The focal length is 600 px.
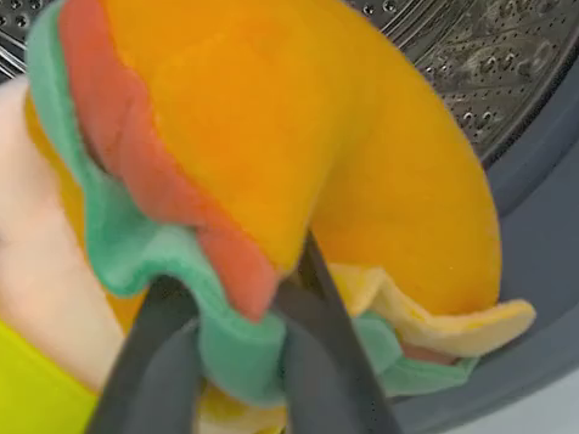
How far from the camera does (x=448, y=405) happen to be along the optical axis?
0.667 ft

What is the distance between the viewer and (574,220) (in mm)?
184

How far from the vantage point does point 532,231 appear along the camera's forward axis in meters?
0.20

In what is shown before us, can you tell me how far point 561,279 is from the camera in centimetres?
18.5
